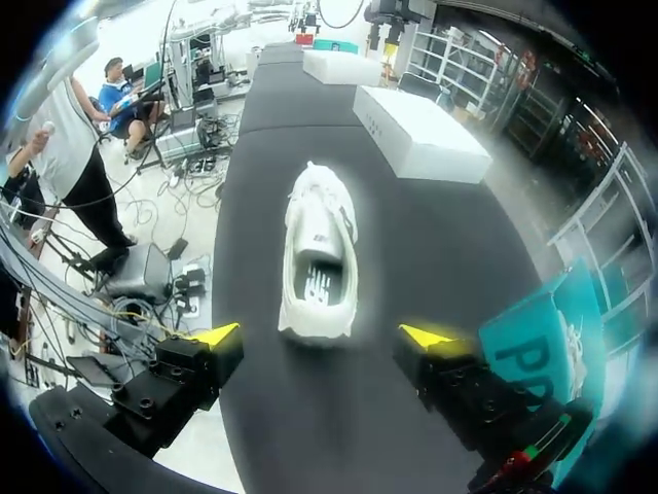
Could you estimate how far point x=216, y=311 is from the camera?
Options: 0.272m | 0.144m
0.272m
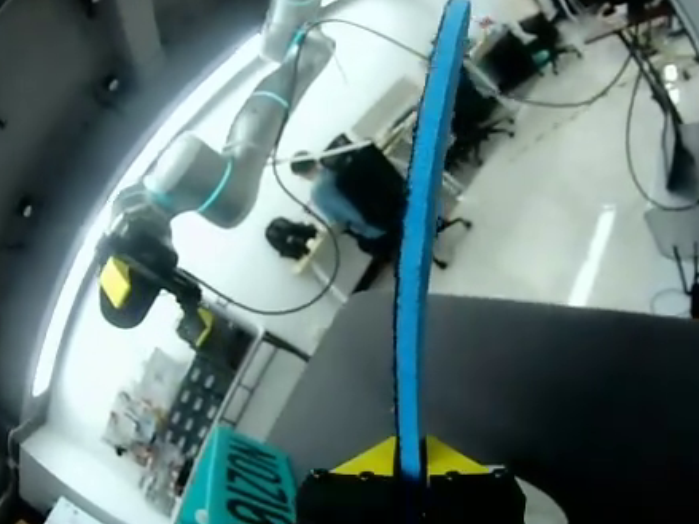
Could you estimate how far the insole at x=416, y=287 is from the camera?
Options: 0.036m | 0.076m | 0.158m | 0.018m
0.076m
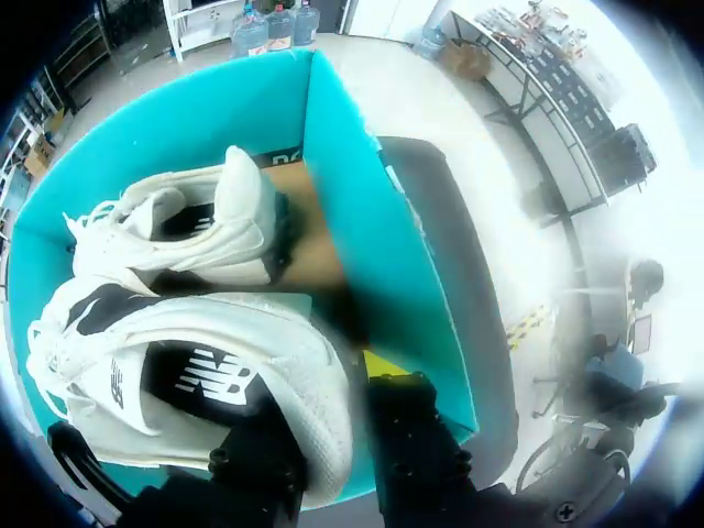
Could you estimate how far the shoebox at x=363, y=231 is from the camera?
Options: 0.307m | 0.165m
0.165m
